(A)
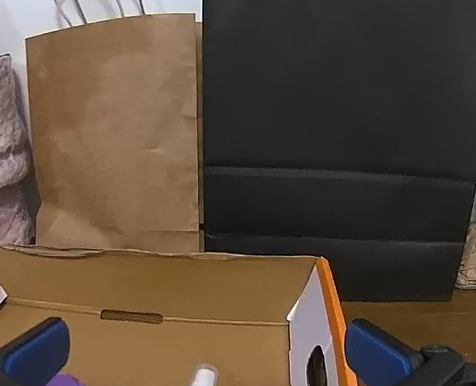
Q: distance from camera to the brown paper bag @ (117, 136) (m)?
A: 0.402
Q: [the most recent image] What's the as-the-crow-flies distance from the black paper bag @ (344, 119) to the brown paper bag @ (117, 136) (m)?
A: 0.216
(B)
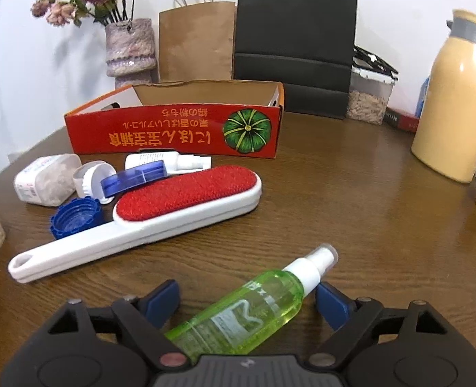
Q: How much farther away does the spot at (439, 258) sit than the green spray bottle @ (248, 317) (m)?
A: 0.075
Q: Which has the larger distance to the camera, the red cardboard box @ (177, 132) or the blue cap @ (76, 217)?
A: red cardboard box
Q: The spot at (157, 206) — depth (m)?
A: 0.188
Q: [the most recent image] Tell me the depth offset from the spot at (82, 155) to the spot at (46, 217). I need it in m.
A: -0.129
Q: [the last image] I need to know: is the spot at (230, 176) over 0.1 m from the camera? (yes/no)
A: yes
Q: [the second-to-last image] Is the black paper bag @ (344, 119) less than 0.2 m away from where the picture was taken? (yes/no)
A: no
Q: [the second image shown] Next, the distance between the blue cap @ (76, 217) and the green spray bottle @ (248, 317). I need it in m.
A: 0.186
